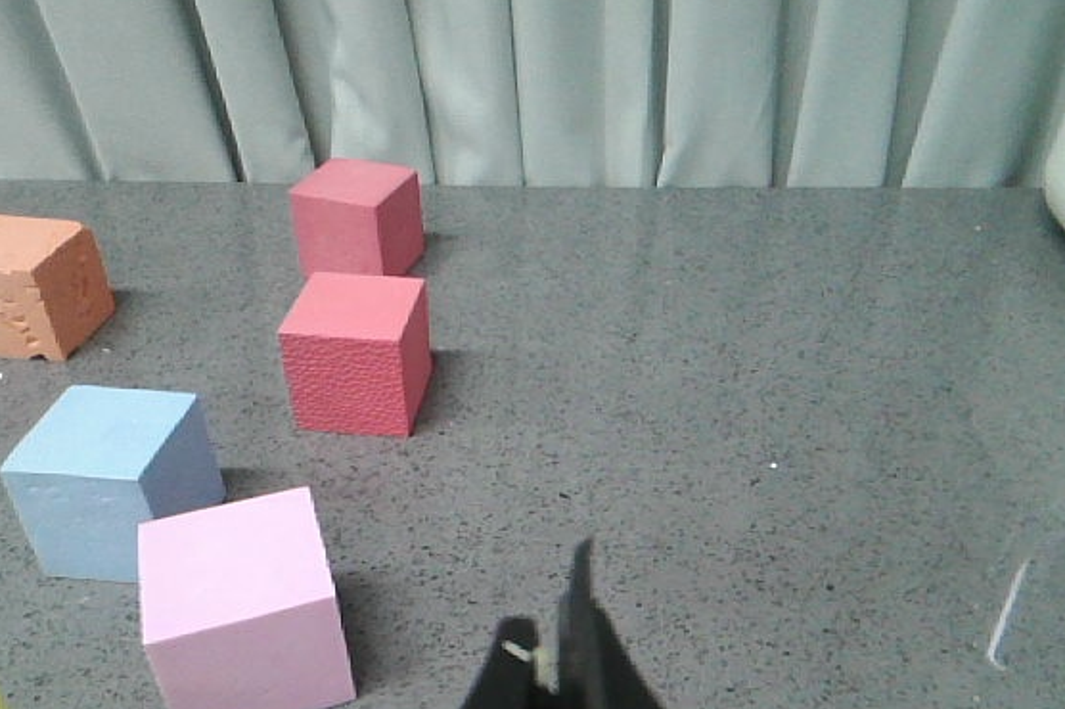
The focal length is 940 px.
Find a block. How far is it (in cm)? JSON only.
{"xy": [112, 460], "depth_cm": 38.0}
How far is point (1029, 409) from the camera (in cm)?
51.0
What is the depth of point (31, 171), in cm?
73.9
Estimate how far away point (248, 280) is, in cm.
61.7
